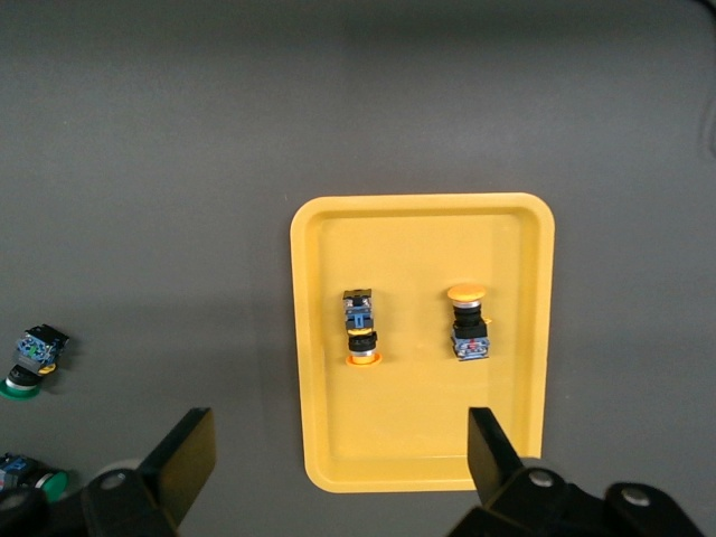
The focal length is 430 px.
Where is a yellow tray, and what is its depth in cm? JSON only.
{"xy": [386, 422], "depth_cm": 51.0}
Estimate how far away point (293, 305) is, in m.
0.48
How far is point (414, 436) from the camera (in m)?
0.51
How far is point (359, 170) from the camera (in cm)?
45.6
